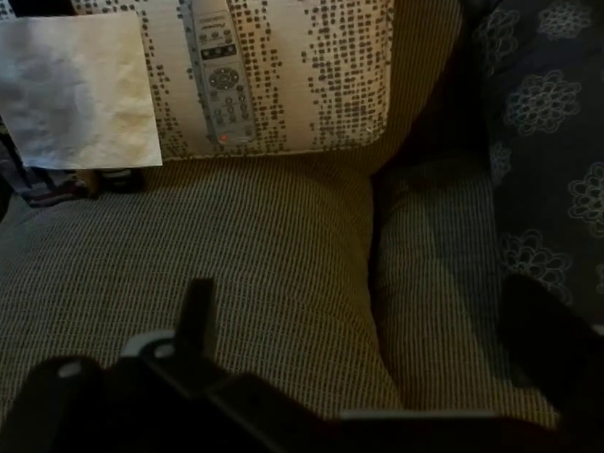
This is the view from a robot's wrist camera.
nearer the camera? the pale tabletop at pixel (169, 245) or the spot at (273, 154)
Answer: pale tabletop not visible
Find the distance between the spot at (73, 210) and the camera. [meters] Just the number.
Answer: 0.616
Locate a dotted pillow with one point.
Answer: (331, 56)
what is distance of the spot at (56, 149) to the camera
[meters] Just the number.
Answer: 0.582
